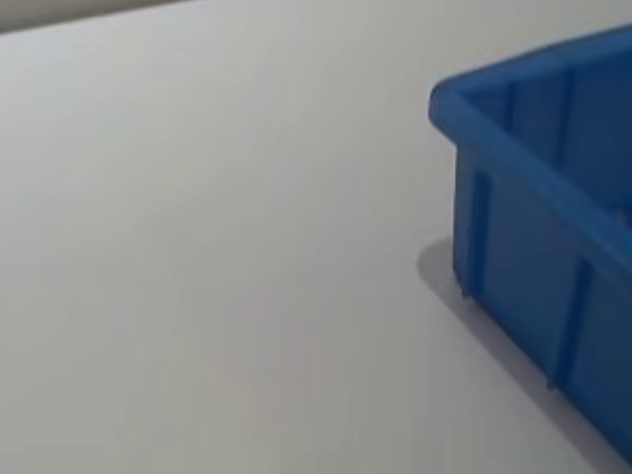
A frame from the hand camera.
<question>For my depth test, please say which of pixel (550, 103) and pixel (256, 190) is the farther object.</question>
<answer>pixel (256, 190)</answer>
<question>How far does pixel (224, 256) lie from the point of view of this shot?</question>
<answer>~30.0 centimetres</answer>
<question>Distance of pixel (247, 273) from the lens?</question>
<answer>~29.3 centimetres</answer>
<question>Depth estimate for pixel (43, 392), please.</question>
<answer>~25.5 centimetres</answer>
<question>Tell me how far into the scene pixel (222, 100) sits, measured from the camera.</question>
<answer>~38.3 centimetres</answer>
